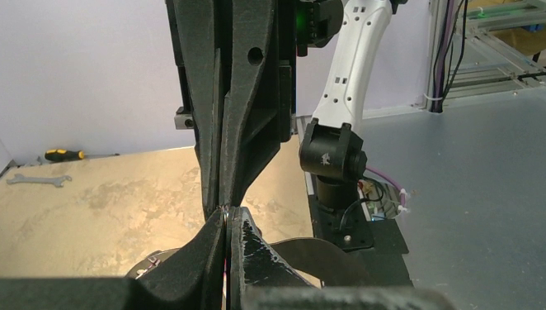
Query: Which is nearer to us in this shot, the spot at (179,194) or the spot at (248,19)? Tell me briefly.
Result: I'd say the spot at (248,19).
Query: how far away is the spot at (186,205) from the camera in this shot
Answer in inches. No need to be exact. Tell me briefly.
Result: That's 25 inches.
Query: Say how far the spot at (126,150) is from the spot at (172,192). Answer in inches. No need to be exact. Tell me briefly.
Result: That's roughly 11 inches.
Query: Need depth of the spot at (126,150) from the camera. Answer in inches. No need to be exact. Tell me briefly.
Result: About 34 inches from the camera.
Query: Checking: how far is the spot at (248,19) from the spot at (179,194) (inches)? No need to be exact. Tell me briefly.
Result: Around 21 inches, point to point.
Query: Could you figure out which of the spot at (357,259) and the spot at (120,49) is farther away? Tell me briefly.
Result: The spot at (120,49) is further.
Query: At what distance from the camera does the spot at (172,192) appear (inches)? No need to be exact. Tell me briefly.
Result: Somewhere near 26 inches.
Query: dist the spot at (186,205) to the spot at (120,49) (inches)? No need to be exact. Tell me briefly.
Result: I get 14 inches.
